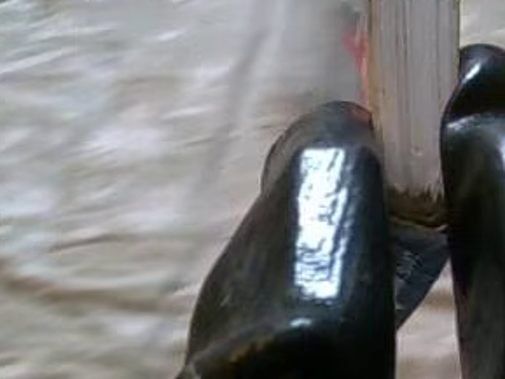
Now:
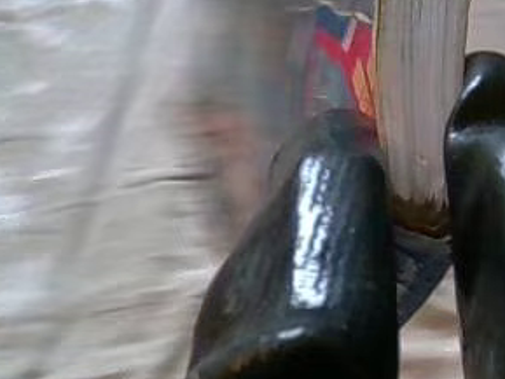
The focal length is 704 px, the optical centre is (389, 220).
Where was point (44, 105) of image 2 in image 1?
[178, 51]
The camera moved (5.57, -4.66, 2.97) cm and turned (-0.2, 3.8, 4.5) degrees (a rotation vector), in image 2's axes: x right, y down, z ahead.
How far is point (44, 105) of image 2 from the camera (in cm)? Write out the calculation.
In image 1: (178, 51)
Lens distortion: small
Without the rotation = (178, 51) rotated by (0.2, -3.8, -4.5) degrees = (113, 64)
Disparity in x = 113 - 44 = 69 px
Pixels from centre = 113 - 389 = -276 px
Depth = (focal length × move right - pixels from centre × move ahead) / disparity = (704 × 5.57 - (-276) × 2.97) / 69 = (3921.28 - (-819.72)) / 69 = 4741 / 69 = 68.7 cm
